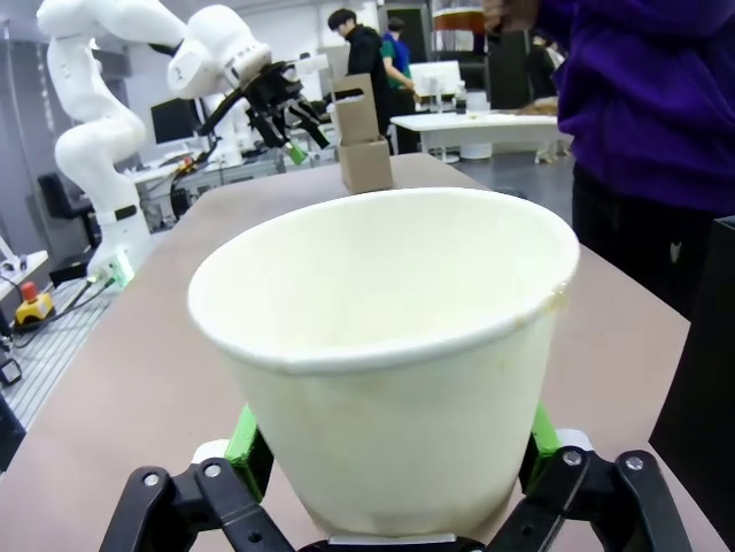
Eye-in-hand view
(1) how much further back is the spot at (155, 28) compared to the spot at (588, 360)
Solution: 36.7 cm.
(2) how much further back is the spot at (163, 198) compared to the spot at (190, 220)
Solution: 155.7 cm.
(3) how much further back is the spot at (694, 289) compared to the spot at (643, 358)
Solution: 16.5 cm.
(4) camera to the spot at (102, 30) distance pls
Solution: 67.2 cm.
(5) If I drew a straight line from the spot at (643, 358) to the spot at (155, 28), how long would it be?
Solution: 93.6 cm.
